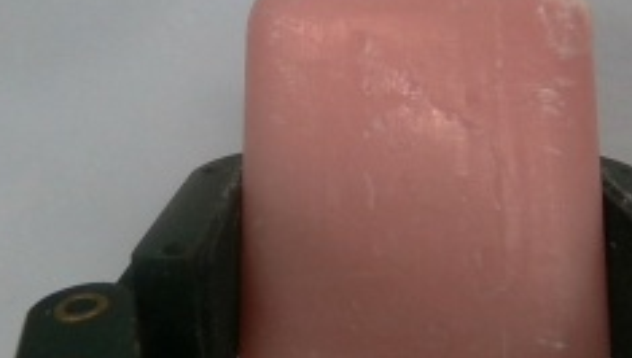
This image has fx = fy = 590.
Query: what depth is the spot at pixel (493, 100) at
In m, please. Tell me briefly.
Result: It's 0.073 m away.
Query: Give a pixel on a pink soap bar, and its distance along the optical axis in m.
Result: (428, 235), 0.073 m
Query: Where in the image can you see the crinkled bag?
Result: There isn't a crinkled bag in this view.
